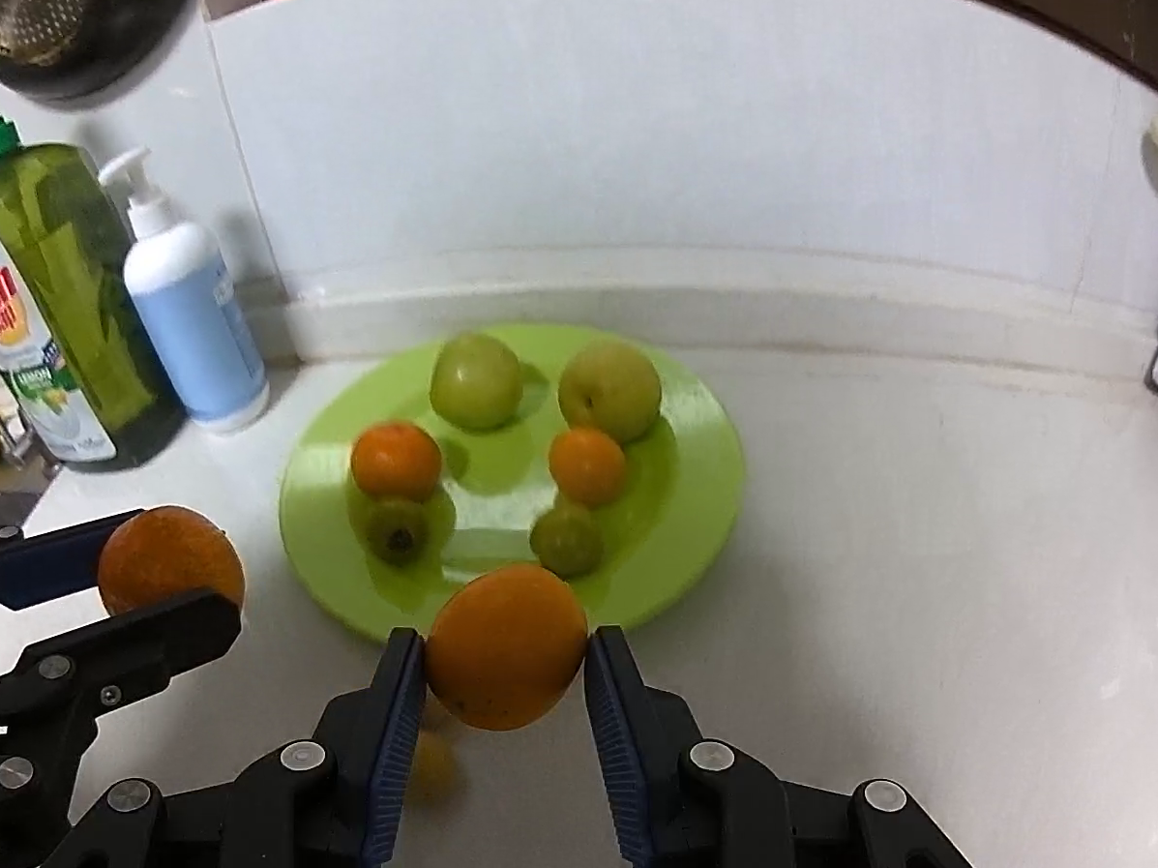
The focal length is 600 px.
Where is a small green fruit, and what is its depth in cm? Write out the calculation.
Pixel: (569, 540)
Edge pixels: (543, 513), (593, 568)
Apparent size = sqrt((593 - 543)^2 + (568 - 513)^2) = 74 px
True size ≈ 2.9 cm
Distance from the camera = focal length * true size / apparent size = 600 * 2.9 / 74 = 23.5 cm
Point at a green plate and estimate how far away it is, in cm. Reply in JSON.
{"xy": [676, 513], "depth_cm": 24.7}
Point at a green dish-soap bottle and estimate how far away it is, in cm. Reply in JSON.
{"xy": [37, 243], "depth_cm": 23.4}
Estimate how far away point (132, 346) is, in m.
0.313
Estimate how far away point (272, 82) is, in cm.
27.3
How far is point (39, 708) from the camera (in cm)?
7.7
